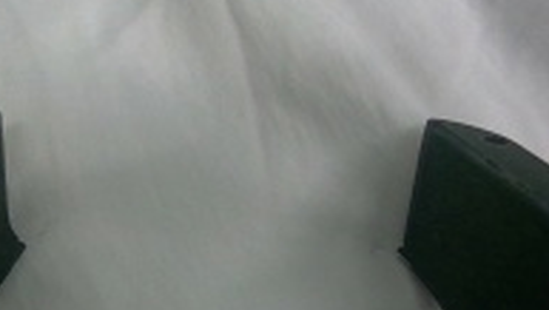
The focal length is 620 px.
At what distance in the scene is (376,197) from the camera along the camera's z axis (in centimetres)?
11.5

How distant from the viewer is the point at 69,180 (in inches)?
4.16

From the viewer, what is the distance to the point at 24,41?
0.423 ft

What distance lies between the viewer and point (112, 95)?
12.7 centimetres

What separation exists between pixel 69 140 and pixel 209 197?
0.03 m

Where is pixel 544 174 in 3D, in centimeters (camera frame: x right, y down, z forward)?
(3.4, 0.2, 8.8)

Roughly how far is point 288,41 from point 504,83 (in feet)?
0.18

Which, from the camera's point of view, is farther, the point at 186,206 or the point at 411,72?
the point at 411,72

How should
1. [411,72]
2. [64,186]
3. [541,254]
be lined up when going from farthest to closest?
[411,72] → [64,186] → [541,254]

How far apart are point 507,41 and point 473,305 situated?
0.282 ft

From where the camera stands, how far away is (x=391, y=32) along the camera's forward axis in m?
0.15

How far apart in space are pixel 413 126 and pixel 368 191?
1.5cm

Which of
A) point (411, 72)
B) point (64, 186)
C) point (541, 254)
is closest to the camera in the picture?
point (541, 254)

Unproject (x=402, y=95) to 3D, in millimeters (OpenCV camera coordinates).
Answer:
(23, -11, 122)

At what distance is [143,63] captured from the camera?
13.1cm

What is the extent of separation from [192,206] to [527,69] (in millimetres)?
93

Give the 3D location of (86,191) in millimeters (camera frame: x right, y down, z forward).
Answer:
(-34, 7, 108)

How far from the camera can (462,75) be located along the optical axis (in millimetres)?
151

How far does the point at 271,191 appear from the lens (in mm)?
110

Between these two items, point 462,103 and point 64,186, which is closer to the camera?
point 64,186

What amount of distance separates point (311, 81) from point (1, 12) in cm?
7.1

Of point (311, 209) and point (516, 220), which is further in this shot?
point (311, 209)

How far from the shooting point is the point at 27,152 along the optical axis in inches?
4.12
